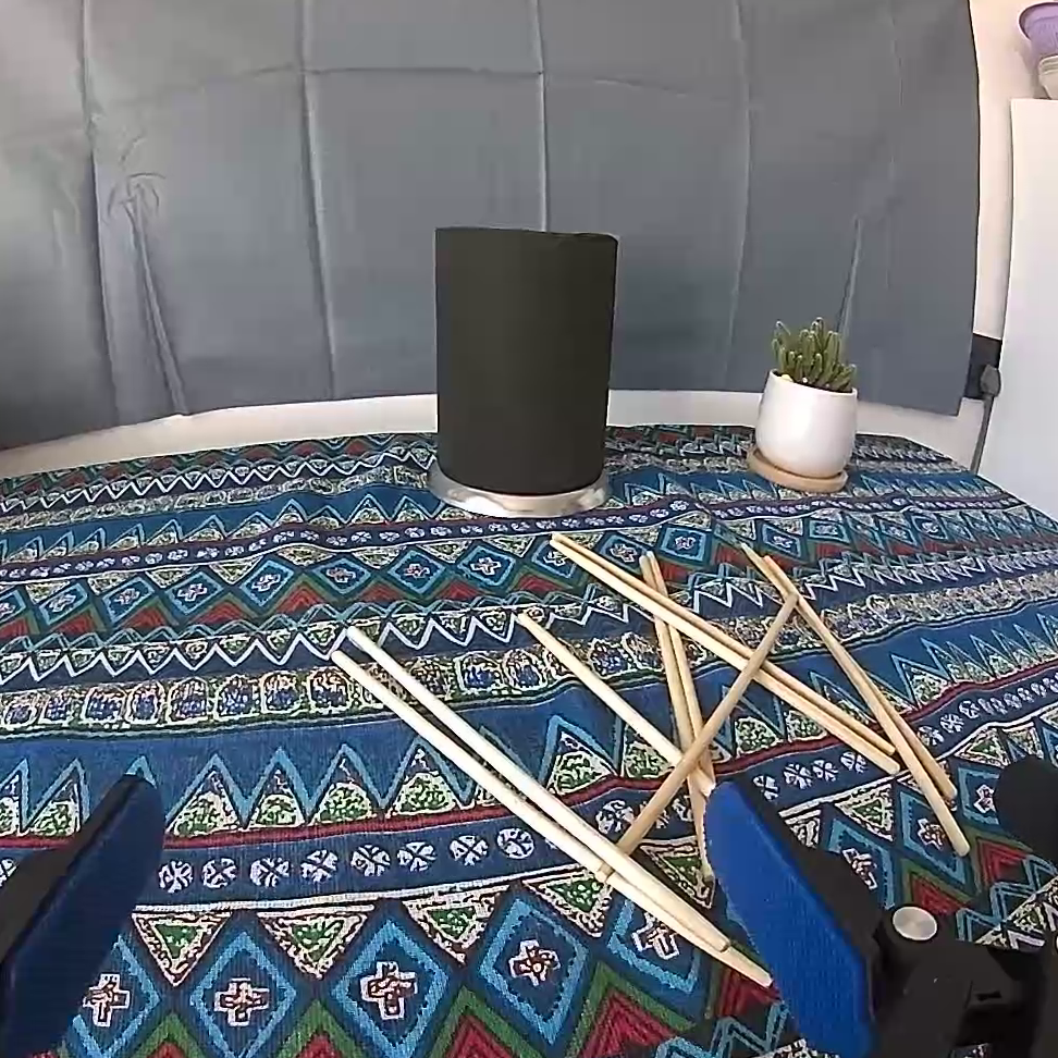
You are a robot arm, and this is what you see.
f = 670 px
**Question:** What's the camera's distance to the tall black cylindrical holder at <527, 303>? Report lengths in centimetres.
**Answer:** 33.0 cm.

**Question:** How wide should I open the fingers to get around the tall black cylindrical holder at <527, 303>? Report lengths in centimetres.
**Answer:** 9.9 cm.

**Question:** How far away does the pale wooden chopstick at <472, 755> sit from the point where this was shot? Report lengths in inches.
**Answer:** 8.6 in.

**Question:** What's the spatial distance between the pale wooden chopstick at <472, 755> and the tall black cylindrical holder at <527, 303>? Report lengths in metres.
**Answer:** 0.239 m.

